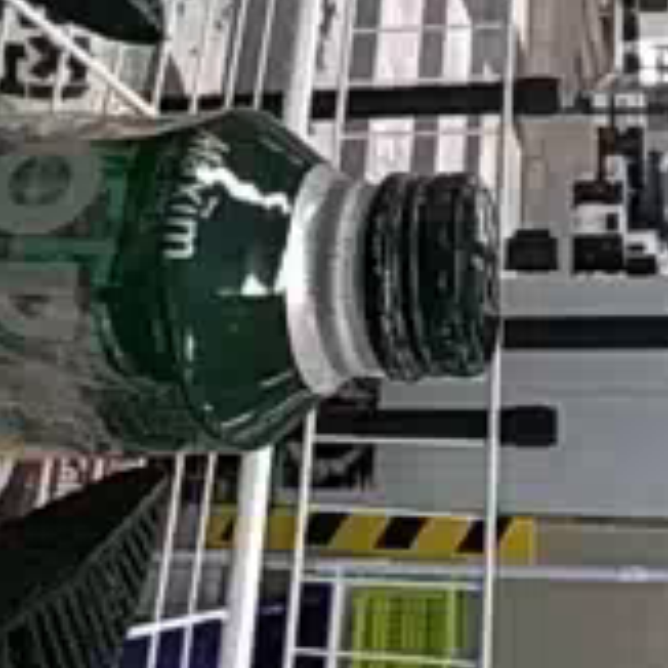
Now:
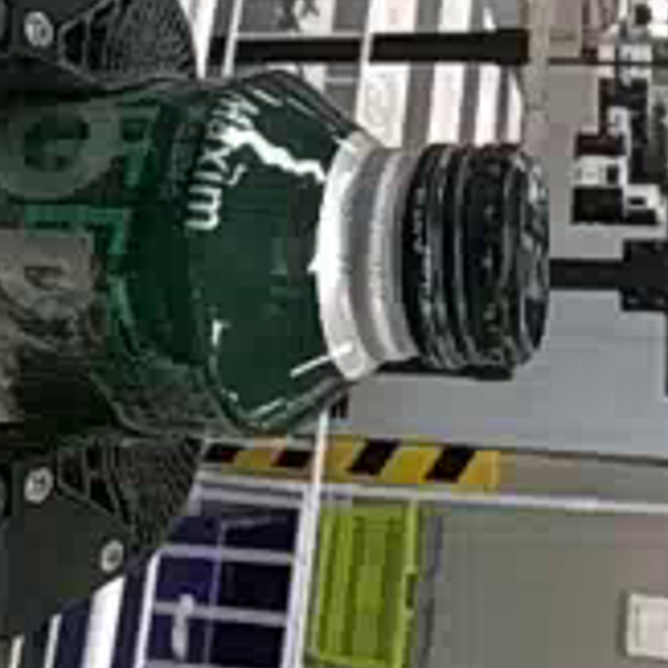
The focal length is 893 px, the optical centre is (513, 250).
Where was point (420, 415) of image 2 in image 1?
[455, 483]
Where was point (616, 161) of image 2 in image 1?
[614, 209]
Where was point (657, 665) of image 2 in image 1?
out of view
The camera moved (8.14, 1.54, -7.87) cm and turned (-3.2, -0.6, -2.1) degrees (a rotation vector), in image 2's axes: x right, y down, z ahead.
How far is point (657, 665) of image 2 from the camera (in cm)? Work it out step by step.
In image 1: out of view, so can't triangulate
Depth by eye ~ 188.3 cm
